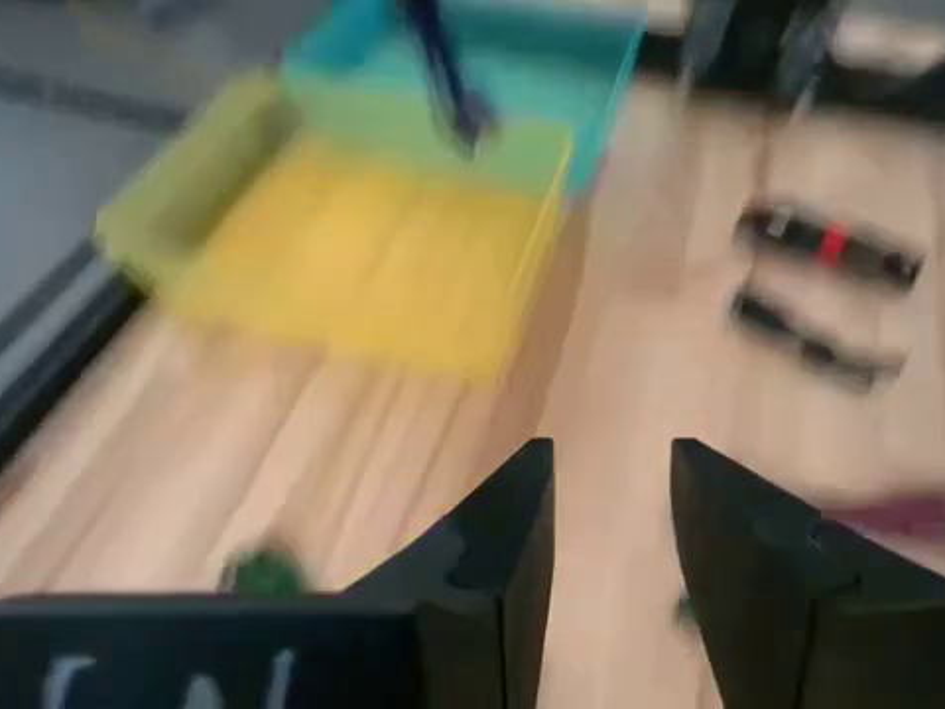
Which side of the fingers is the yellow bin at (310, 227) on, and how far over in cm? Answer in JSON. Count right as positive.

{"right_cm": -19.4}

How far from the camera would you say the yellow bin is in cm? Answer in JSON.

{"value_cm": 46.6}

